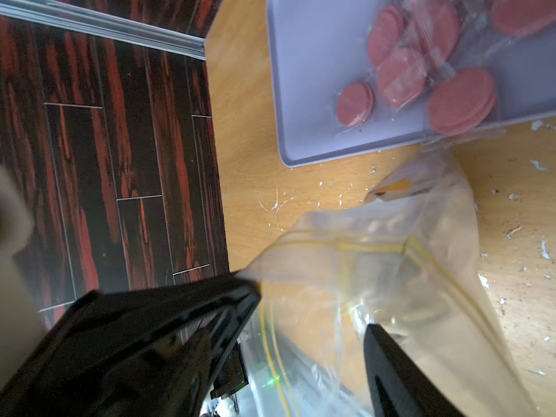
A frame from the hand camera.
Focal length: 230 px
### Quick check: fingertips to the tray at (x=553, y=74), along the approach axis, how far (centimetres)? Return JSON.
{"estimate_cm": 10.5}

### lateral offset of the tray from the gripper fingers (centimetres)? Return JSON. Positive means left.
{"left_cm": -16.9}

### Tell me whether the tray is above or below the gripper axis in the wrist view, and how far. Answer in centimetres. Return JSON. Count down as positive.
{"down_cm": -9.2}

